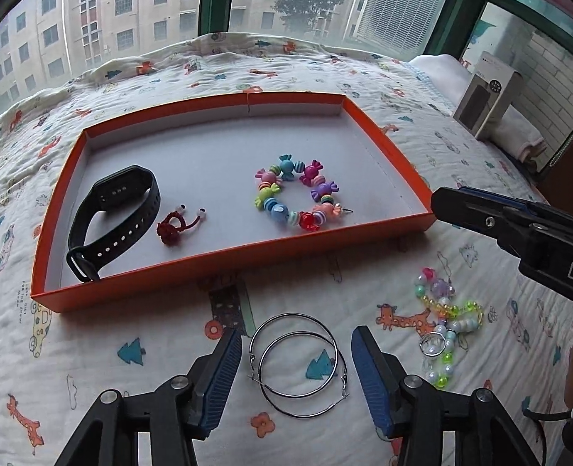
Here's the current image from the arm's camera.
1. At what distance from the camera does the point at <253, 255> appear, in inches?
Roughly 5.5 in.
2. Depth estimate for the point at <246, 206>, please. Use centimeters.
That's 18.5 cm.
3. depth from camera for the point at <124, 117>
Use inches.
It's about 8.2 in away.
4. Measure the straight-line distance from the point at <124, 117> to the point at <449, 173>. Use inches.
roughly 14.7 in
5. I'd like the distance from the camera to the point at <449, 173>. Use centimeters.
Depth: 26.6 cm.
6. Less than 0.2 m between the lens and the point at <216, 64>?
no
